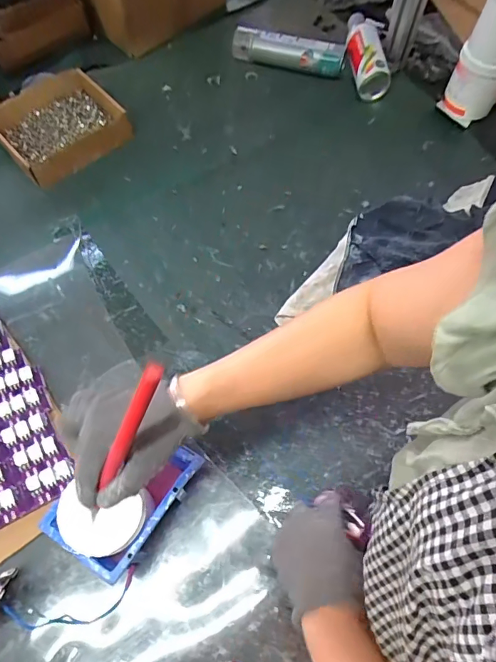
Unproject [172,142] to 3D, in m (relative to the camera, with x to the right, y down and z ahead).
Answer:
(-0.153, -0.352, 0.892)

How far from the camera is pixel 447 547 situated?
238mm

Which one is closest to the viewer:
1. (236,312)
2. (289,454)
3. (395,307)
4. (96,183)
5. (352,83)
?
(395,307)

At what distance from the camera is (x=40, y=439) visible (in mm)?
578

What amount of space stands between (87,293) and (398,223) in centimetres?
51.5

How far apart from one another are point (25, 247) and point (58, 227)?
68 millimetres

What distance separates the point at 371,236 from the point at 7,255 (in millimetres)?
613

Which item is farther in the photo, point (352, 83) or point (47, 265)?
point (352, 83)

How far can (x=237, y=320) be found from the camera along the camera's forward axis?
27.34 inches

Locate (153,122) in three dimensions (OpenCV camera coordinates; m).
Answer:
(-0.191, -0.395, 0.905)

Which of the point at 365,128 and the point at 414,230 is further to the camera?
the point at 365,128

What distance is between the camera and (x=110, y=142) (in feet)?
2.79

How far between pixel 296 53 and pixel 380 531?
92.2 centimetres

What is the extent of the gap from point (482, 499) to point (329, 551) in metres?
0.25

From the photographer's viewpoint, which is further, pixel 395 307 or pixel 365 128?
pixel 365 128

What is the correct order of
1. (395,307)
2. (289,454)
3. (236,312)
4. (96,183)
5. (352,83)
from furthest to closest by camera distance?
(352,83), (96,183), (236,312), (289,454), (395,307)

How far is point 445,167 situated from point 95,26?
773mm

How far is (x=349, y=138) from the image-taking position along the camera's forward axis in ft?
2.89

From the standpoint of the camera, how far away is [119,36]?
0.98 m

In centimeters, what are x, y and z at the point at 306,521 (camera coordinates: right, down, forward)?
(6.1, 21.0, 45.7)

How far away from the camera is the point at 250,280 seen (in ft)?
2.40

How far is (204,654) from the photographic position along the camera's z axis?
472mm

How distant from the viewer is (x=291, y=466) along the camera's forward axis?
587mm
